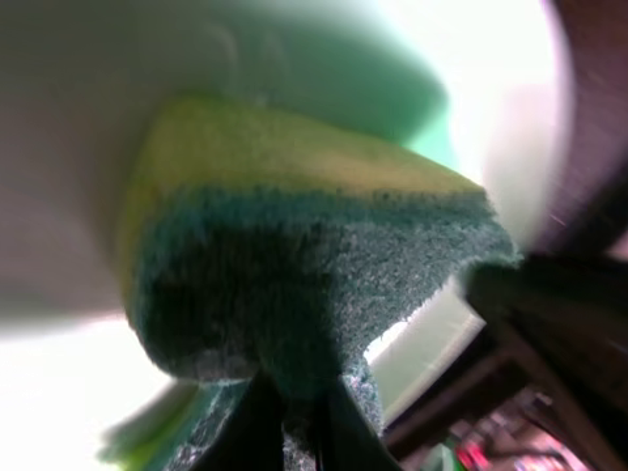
distance from camera to the yellow-and-green foam sponge seen at <306, 249>: 0.08 meters
range to the point at <347, 258>: 0.08 meters
distance from camera to the point at <212, 280>: 0.08 meters
